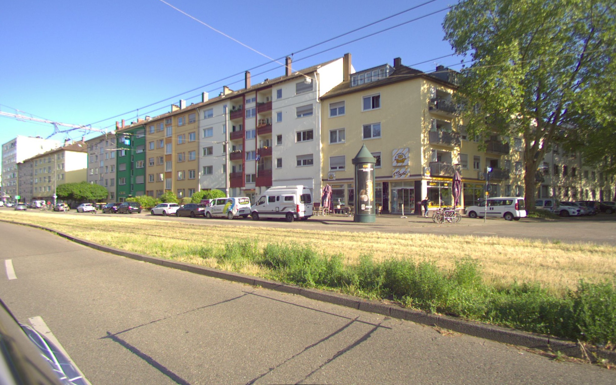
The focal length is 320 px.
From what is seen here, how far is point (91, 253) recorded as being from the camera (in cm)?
981

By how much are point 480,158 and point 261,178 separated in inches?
991

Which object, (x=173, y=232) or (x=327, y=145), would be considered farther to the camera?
(x=327, y=145)

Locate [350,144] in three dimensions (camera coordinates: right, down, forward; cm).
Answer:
(493, -475, 3318)

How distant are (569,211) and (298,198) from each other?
28.0 meters

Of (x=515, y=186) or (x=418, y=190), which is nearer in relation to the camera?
(x=418, y=190)

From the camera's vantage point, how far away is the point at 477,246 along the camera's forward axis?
9.26 meters

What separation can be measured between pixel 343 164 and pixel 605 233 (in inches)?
869

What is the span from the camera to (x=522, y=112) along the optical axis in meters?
29.0

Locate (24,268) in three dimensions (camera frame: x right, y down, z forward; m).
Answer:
(-6.58, 1.76, 7.57)

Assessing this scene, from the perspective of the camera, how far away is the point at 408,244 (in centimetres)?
997

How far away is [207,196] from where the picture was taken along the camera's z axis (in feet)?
140

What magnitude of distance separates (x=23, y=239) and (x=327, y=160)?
2616cm

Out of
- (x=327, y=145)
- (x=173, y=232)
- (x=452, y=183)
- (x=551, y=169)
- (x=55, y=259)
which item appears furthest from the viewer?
(x=551, y=169)

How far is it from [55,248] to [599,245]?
1776 cm

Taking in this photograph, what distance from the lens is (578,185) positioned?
5102 centimetres

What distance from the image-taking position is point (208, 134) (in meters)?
47.9

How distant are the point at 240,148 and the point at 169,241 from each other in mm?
34514

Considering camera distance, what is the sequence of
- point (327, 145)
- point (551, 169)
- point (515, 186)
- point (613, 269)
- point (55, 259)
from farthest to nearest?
point (551, 169), point (515, 186), point (327, 145), point (55, 259), point (613, 269)

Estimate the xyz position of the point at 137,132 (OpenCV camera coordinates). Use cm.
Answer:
(-3147, -1089, 6084)

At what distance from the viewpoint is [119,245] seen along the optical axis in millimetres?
10390

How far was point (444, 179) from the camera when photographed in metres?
30.2
